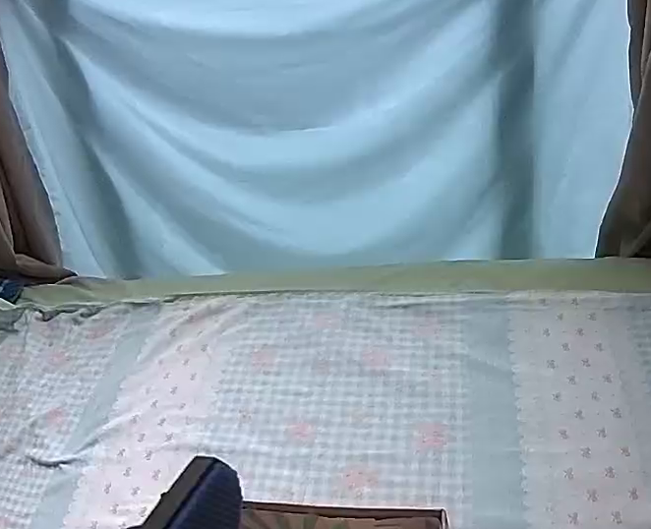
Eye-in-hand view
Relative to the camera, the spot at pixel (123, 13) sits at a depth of 3.6 feet.
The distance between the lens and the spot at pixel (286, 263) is 4.3 feet.
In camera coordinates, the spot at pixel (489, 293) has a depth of 2.9 feet.
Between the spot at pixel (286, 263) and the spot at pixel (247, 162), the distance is 0.8 feet.
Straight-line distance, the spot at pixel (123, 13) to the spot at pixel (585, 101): 3.0 feet.
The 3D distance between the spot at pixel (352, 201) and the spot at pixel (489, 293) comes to 1.3 feet.
